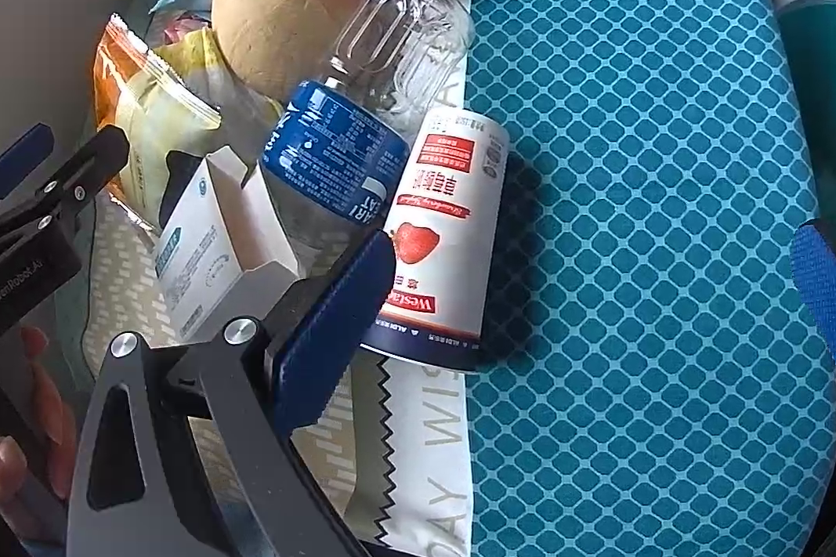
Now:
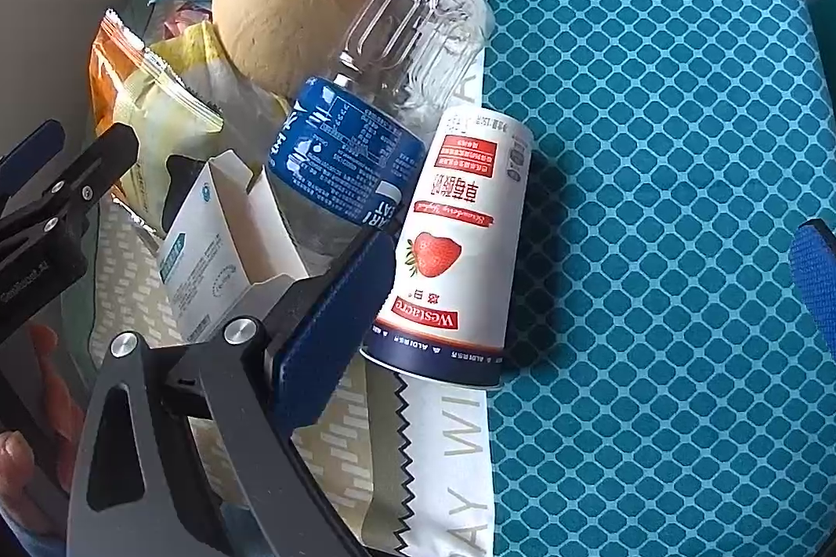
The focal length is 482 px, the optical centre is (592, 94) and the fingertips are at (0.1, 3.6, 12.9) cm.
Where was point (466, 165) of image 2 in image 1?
[446, 161]
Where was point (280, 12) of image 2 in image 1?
[275, 20]
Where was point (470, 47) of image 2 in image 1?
[452, 55]
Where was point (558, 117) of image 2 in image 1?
[534, 120]
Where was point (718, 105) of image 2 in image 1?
[687, 109]
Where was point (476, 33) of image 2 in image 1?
[458, 42]
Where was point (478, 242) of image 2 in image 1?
[456, 233]
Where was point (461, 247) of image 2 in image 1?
[439, 236]
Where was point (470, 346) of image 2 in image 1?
[447, 330]
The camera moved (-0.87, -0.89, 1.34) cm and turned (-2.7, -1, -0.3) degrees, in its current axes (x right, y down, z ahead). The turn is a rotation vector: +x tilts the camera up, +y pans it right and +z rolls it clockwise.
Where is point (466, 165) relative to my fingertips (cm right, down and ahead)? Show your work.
Same point in image 1: (446, 161)
Lens distortion: small
Without the rotation = (446, 161) rotated by (2.7, 1, 0.3) degrees = (456, 137)
Parallax in y = 137 - 165 = -28 px
Pixels from centre = 137 - 94 = 43 px
Depth = (focal length * move down - pixels from centre * move ahead) / parallax = (482 * (-0.89) - 43 * 1.34) / (-28) = (-428.98 - 57.62) / (-28) = -486.6 / (-28) = 17.4 cm
Right of the camera ≈ -4.7 cm
Down from the camera ≈ 2.6 cm
Offset = (right, down, depth) - fingertips = (-4.7, 2.6, 17.4) - (0.1, 3.6, 12.9) = (-4.8, -1.0, 4.5) cm
Between the fingers? no
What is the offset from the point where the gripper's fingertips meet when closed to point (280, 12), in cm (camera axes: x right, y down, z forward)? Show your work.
Same point in image 1: (275, 20)
Lens distortion: large, but it mostly cancels out here
Without the rotation = (275, 20) rotated by (2.7, 1, 0.3) degrees = (285, -4)
Parallax in y = -4 - 12 = -16 px
Pixels from centre = -4 - 94 = -98 px
Depth = (focal length * move down - pixels from centre * move ahead) / parallax = (482 * (-0.89) - (-98) * 1.34) / (-16) = (-428.98 - (-131.32)) / (-16) = -297.66 / (-16) = 18.6 cm
Right of the camera ≈ -14.3 cm
Down from the camera ≈ -3.8 cm
Offset = (right, down, depth) - fingertips = (-14.3, -3.8, 18.6) - (0.1, 3.6, 12.9) = (-14.4, -7.4, 5.7) cm
Between the fingers? no
